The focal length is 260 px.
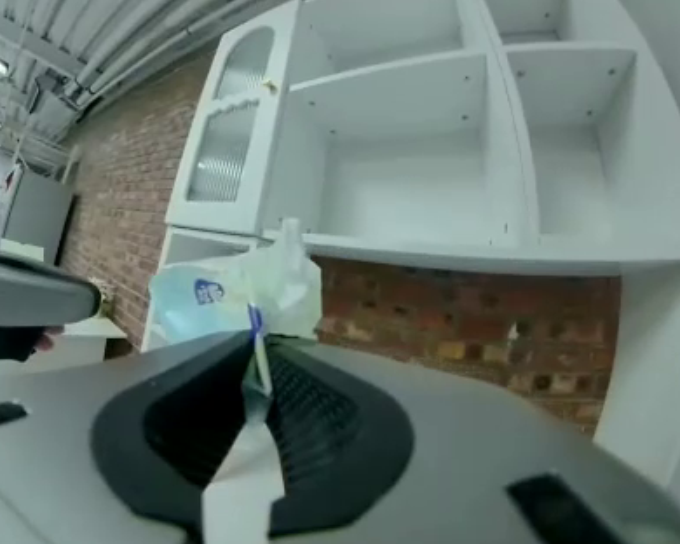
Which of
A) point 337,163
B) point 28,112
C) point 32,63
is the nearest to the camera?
point 337,163

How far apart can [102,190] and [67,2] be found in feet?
5.613

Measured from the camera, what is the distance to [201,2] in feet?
2.521

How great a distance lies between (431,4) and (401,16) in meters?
0.085

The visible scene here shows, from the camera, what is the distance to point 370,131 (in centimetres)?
60.7

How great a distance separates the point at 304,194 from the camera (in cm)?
58.2

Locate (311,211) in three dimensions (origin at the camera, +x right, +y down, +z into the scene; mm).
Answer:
(-66, -143, 624)

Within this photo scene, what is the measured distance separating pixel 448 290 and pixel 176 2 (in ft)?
6.589

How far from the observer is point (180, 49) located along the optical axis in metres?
1.113

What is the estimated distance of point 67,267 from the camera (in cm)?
139.3

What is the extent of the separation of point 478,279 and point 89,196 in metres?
2.417

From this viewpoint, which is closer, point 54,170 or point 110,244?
point 110,244

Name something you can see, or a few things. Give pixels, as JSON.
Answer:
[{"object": "pack", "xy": [224, 285]}]

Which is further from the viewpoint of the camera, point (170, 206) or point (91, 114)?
point (91, 114)

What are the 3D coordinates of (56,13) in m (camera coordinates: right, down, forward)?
(-2.213, -2.055, 0.620)

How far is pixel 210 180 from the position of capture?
0.505m

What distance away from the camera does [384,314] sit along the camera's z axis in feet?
2.250

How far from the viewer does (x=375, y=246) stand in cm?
38.7
